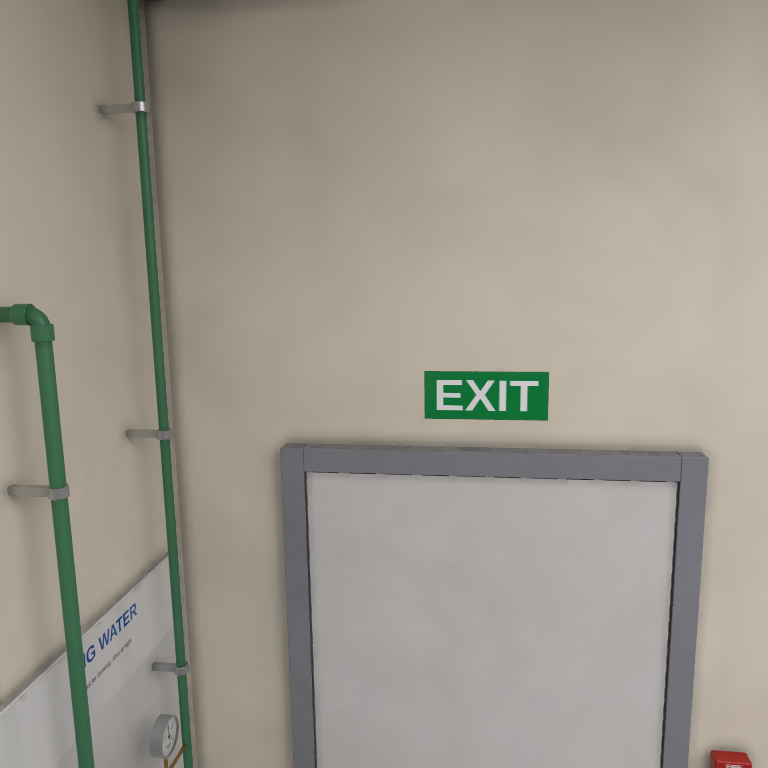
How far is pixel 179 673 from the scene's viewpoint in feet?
5.407

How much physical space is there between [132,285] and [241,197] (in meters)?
0.338

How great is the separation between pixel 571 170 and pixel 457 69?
13.60 inches

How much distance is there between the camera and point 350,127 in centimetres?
162.2

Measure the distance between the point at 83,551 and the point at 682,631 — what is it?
138.4 centimetres

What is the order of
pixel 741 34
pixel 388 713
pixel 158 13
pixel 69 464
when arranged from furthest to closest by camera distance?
pixel 388 713
pixel 158 13
pixel 741 34
pixel 69 464

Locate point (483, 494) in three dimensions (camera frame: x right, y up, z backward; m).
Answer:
(0.243, -0.270, -1.691)

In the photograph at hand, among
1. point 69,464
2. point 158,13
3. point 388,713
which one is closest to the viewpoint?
point 69,464

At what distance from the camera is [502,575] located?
1.721m

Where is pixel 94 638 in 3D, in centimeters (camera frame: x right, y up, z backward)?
(-59.4, -52.2, -141.7)

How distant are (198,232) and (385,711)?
1333 millimetres

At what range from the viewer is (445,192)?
63.70 inches

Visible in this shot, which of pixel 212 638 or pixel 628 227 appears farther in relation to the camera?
pixel 212 638

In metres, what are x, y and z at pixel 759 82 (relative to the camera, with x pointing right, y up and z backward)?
(0.808, 0.649, -1.487)

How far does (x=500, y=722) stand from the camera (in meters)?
1.791

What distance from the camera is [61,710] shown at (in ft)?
4.289

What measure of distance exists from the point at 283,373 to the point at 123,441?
0.414m

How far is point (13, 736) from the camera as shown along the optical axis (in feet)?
3.849

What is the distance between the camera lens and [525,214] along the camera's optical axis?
5.255 ft

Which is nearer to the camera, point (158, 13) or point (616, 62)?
point (616, 62)

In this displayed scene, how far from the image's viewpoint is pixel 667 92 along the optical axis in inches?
59.68

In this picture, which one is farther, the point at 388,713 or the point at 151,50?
the point at 388,713

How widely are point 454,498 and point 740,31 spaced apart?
3.974 feet
